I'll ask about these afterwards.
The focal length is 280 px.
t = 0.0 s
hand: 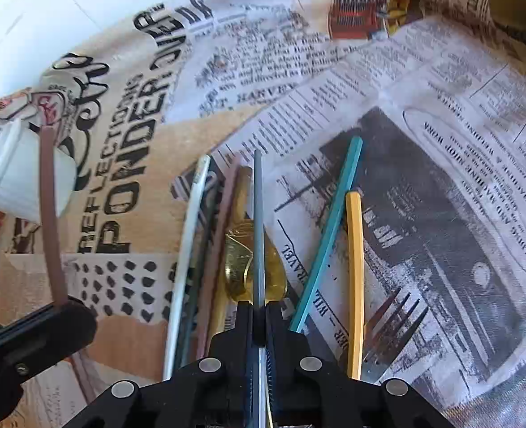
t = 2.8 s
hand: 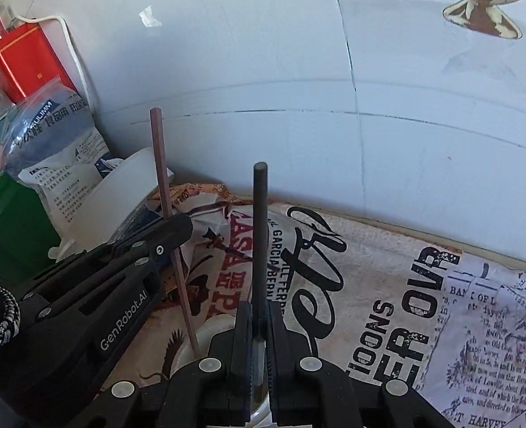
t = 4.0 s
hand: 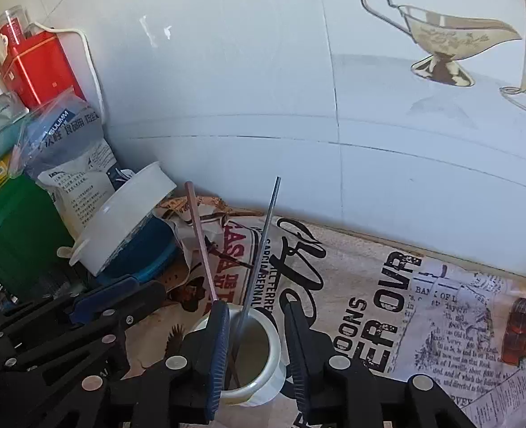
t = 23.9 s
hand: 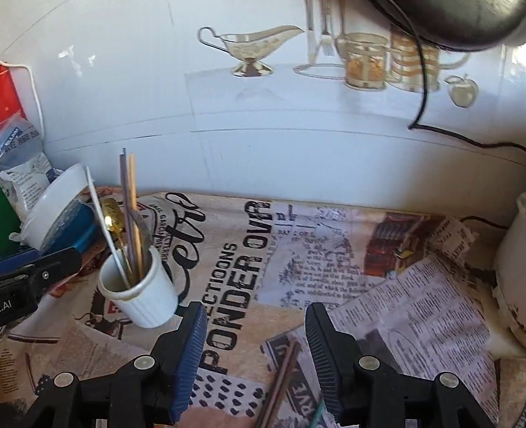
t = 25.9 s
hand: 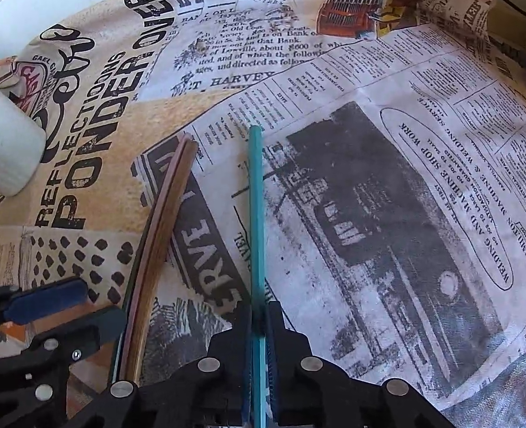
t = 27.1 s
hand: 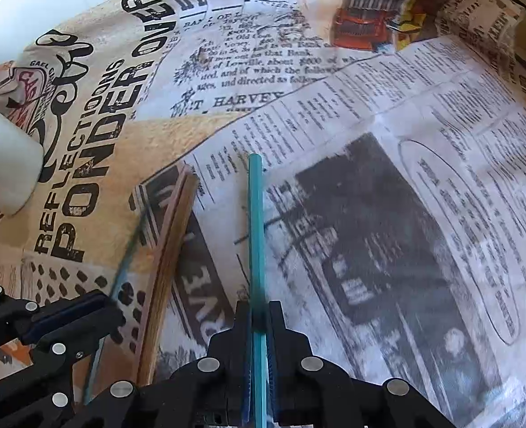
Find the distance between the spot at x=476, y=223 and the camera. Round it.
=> about 12 cm
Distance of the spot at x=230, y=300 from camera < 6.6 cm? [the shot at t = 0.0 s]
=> nope
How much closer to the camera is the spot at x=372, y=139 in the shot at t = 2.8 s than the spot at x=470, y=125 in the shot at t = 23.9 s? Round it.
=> 8 cm
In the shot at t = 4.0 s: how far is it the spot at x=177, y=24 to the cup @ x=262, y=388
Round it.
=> about 37 cm
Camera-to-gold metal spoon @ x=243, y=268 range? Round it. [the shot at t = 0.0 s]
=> about 14 cm
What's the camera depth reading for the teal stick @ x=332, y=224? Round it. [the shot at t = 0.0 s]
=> about 14 cm
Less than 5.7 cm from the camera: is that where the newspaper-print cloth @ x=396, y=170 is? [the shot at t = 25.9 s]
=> nope
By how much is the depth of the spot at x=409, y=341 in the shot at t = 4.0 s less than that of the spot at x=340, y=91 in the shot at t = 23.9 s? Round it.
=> 6 cm
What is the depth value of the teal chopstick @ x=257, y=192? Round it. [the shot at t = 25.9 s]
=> about 14 cm
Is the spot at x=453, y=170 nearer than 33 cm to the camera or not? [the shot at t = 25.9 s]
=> yep
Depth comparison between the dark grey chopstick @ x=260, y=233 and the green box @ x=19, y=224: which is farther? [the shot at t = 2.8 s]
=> the green box
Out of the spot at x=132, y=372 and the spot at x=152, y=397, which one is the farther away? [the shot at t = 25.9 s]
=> the spot at x=132, y=372
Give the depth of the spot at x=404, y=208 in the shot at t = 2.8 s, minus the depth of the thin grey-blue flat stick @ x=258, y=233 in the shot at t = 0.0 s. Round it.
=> 12 cm
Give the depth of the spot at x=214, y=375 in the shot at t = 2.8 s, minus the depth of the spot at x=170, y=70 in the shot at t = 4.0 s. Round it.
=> -22 cm
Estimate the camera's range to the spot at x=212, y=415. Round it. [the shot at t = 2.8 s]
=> about 6 cm
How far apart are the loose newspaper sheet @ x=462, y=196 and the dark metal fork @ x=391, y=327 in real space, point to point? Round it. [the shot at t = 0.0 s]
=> about 8 cm
